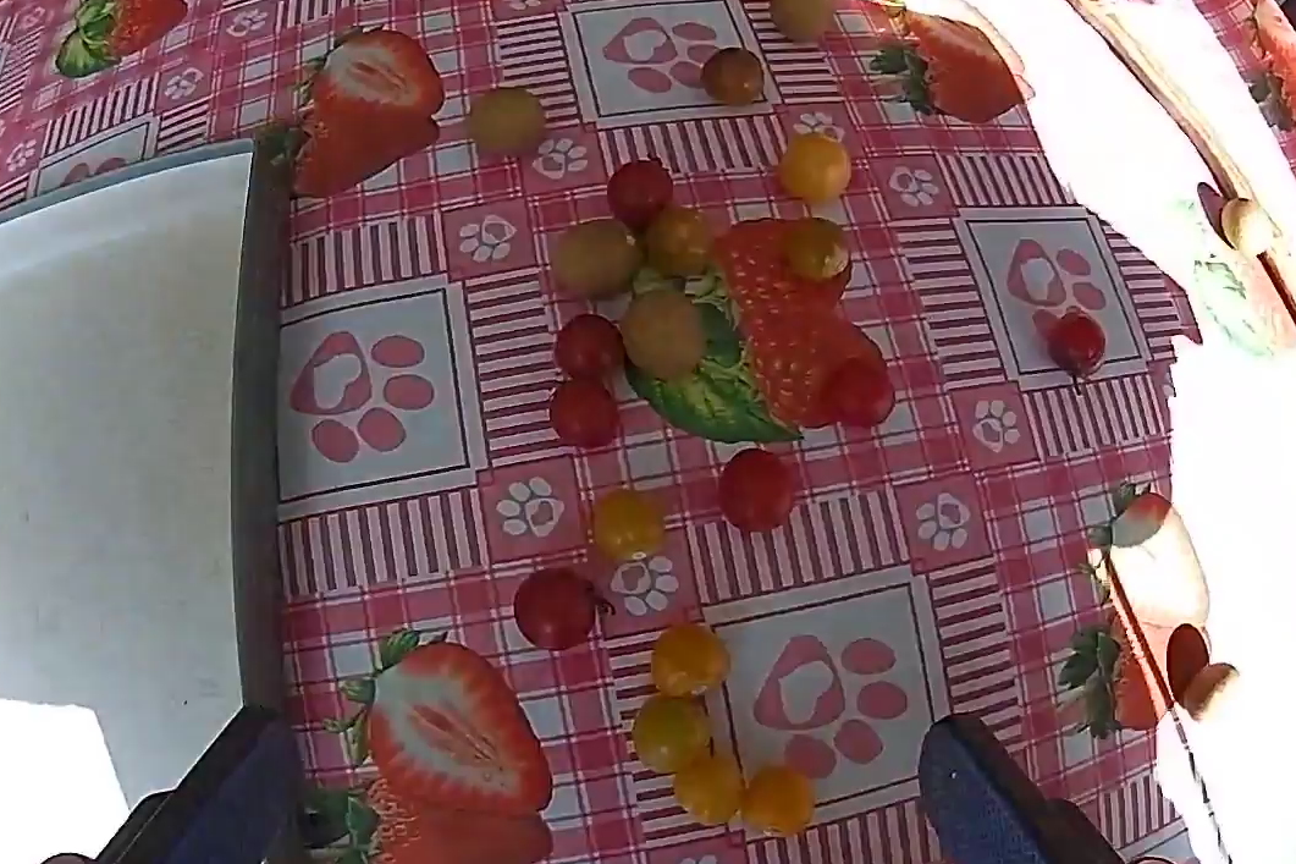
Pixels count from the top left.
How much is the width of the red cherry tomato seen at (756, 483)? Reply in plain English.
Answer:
The red cherry tomato seen at (756, 483): about 2.2 cm.
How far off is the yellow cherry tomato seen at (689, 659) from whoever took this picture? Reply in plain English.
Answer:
19.7 cm, roughly.
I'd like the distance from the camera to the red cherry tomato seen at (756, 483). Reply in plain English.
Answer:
Roughly 21.0 cm.
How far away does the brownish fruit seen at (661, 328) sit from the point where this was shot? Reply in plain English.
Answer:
21.4 cm or so.
